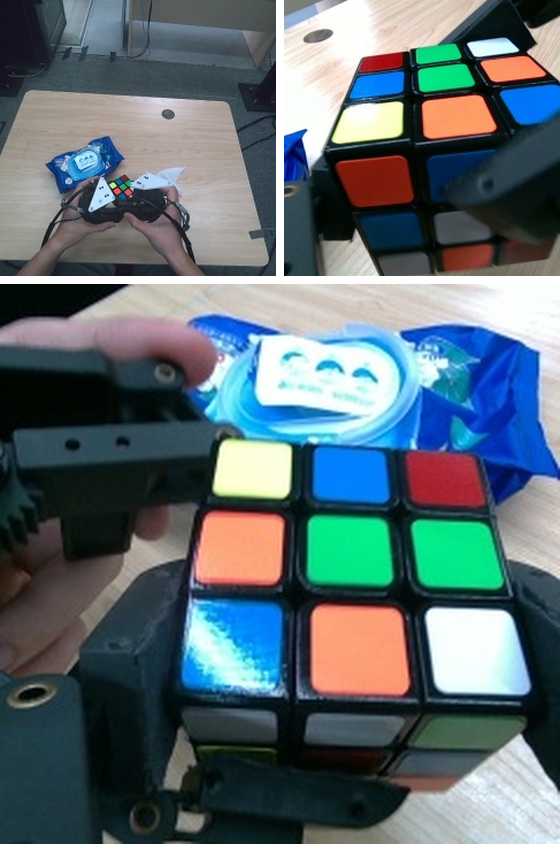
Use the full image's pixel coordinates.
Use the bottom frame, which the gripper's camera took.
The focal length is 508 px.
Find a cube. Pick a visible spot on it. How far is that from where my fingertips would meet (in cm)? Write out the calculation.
Where the fingertips would meet: at (337, 602), depth: about 11.2 cm
Cube: at (353, 553), depth: about 8.0 cm
Ahead = object depth - fingertip depth = 8.0 - 11.2 = -3.2 cm
Right of the fingertips: about 0.0 cm
Down from the fingertips: about -1.0 cm
Total distance = sqrt(ahead^2 + right^2 + down^2) = sqrt((-3.2)^2 + 0.0^2 + (-1.0)^2) = 3.4 cm
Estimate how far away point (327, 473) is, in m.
0.088
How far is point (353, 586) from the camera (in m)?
0.077
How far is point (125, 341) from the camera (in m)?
0.120
